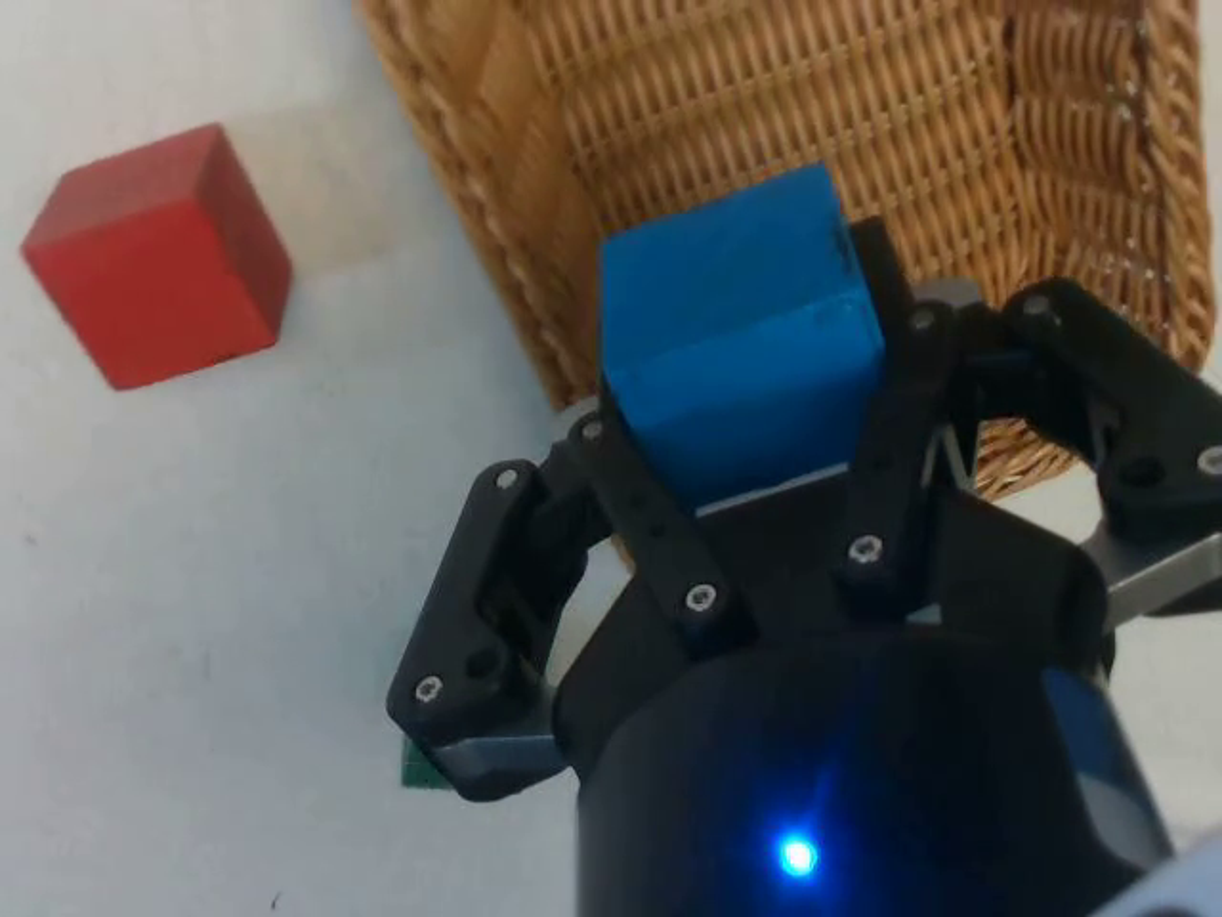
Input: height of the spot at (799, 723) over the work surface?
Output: 270 mm
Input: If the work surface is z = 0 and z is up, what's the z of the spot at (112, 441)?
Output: 0 mm
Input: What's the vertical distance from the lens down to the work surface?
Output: 341 mm
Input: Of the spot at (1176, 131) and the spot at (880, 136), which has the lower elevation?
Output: the spot at (880, 136)
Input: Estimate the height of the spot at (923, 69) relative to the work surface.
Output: 15 mm
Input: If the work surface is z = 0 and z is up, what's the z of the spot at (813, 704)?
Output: 269 mm
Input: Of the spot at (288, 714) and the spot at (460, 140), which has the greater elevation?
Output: the spot at (460, 140)
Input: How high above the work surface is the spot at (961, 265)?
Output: 16 mm
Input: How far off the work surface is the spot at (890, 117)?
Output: 15 mm
